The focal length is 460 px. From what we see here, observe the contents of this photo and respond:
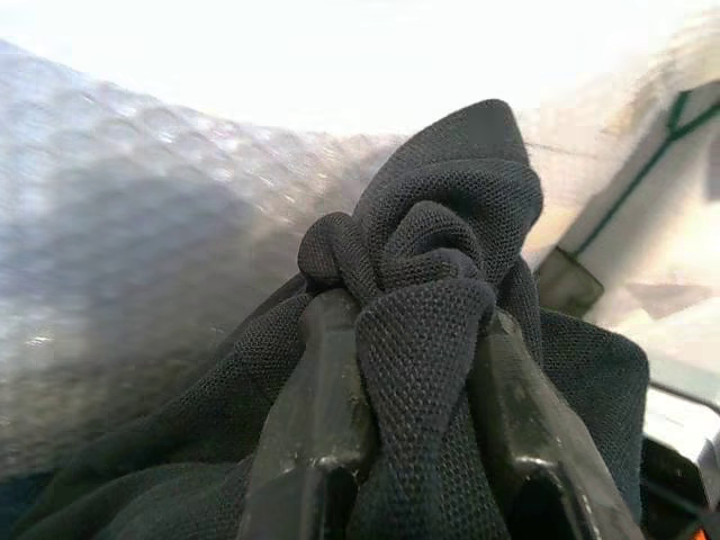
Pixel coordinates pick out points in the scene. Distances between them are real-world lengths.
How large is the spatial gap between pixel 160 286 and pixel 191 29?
0.248 ft

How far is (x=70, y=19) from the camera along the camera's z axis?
9.2 centimetres

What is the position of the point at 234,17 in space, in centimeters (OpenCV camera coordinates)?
(-3.1, -6.1, 10.8)

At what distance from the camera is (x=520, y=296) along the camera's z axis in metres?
0.102

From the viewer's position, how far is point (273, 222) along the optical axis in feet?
0.494

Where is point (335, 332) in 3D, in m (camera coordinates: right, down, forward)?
(-0.005, 0.010, 0.075)

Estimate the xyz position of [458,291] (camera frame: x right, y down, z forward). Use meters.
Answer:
(0.014, 0.003, 0.066)

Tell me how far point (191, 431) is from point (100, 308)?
0.053 metres

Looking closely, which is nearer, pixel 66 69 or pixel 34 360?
pixel 66 69

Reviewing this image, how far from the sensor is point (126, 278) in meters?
0.134

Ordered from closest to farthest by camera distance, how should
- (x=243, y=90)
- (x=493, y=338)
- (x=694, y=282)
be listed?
(x=493, y=338)
(x=243, y=90)
(x=694, y=282)

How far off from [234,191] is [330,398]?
0.298 ft

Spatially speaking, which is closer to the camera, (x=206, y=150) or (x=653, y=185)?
(x=206, y=150)

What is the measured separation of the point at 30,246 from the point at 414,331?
105mm

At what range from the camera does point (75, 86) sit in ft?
0.324

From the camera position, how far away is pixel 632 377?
10.8 centimetres

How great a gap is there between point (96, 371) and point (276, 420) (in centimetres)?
11.8

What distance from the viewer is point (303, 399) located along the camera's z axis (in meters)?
0.063

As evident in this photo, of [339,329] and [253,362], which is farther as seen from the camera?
[253,362]

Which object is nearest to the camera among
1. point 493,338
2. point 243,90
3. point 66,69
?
point 493,338

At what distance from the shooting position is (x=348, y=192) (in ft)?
0.529

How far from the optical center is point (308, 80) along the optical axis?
12.8 centimetres

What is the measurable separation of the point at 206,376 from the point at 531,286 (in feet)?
0.257
